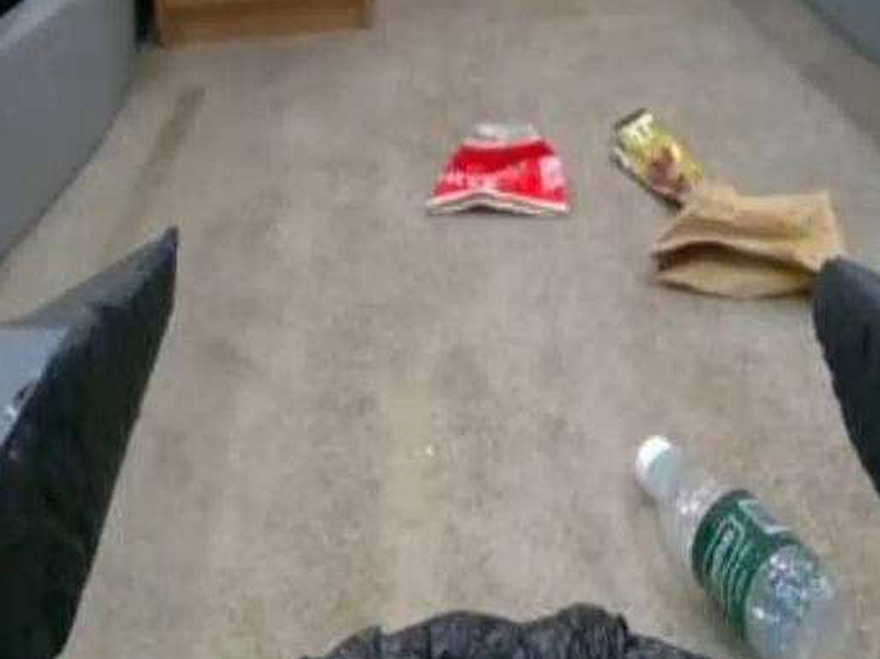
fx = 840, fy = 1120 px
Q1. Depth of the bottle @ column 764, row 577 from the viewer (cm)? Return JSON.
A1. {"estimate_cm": 50.8}

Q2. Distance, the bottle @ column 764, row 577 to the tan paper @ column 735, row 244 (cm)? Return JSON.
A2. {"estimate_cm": 37.6}

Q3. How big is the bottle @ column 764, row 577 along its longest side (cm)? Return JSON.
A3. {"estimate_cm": 17.1}

